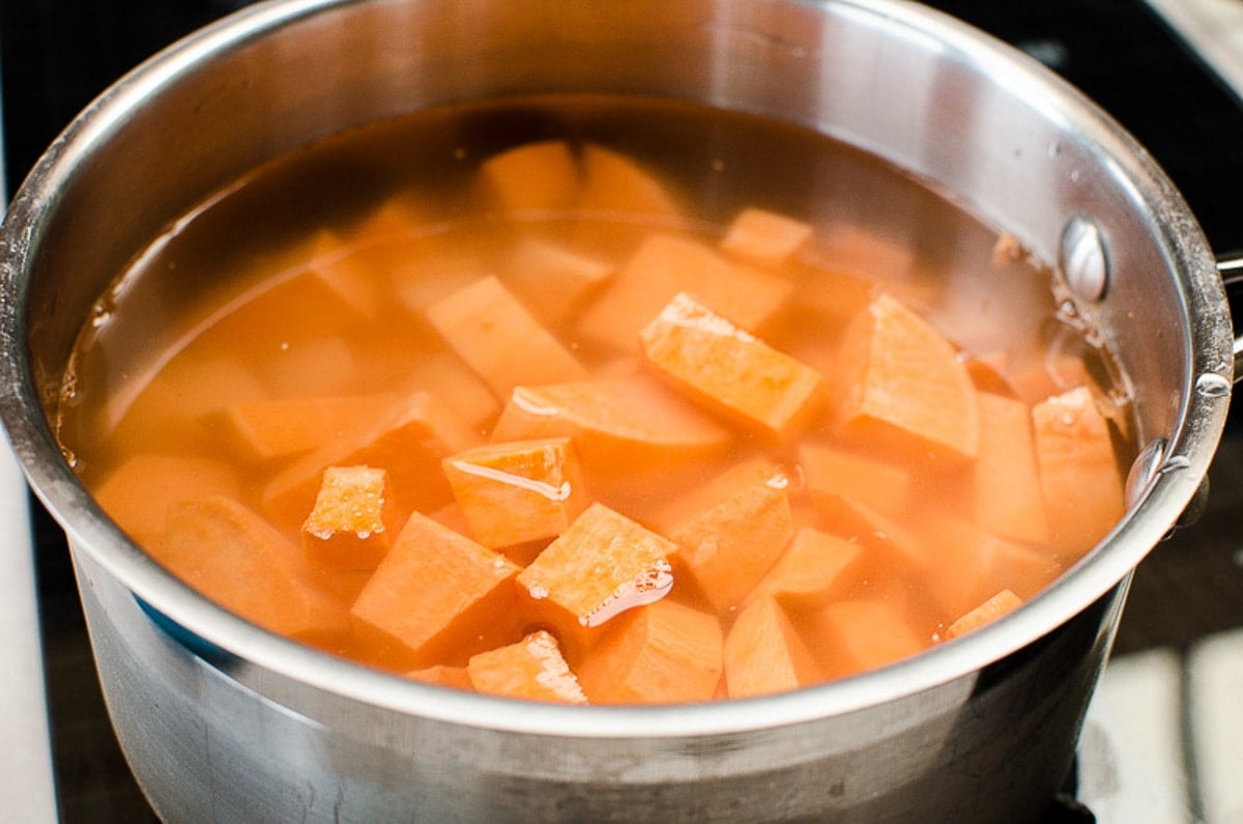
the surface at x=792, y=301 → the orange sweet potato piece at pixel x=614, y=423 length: 0.052m
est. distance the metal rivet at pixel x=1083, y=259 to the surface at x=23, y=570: 0.185m
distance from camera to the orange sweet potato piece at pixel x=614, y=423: 0.327m
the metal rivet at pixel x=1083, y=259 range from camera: 0.352m
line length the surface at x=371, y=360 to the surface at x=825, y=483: 0.080m
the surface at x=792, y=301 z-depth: 0.364m
